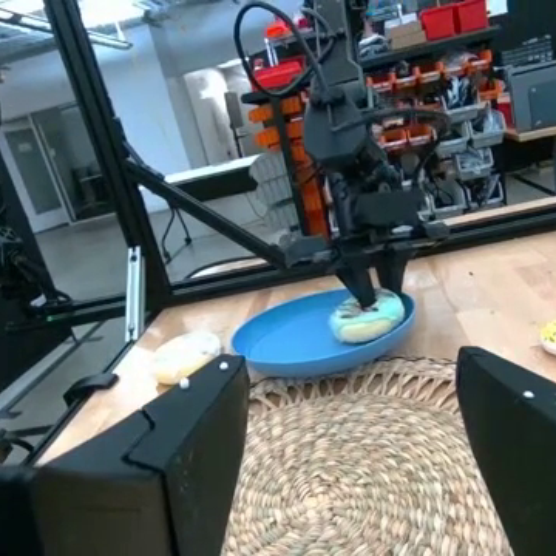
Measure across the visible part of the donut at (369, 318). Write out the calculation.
Physical size ≈ 7.6 cm
Edge pixels: (331, 326), (405, 309)
Apparent size = √((405 - 331)² + (326 - 309)²) = 76 px
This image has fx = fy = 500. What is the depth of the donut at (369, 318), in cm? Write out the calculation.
Distance = focal length × physical size / apparent size = 500 × 7.6 / 76 = 50.0 cm
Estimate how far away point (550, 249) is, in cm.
65.6
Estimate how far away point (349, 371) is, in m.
0.465
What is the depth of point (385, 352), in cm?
48.9
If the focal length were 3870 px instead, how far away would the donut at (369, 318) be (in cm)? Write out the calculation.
Distance = focal length × physical size / apparent size = 3870 × 7.6 / 76 = 387.0 cm
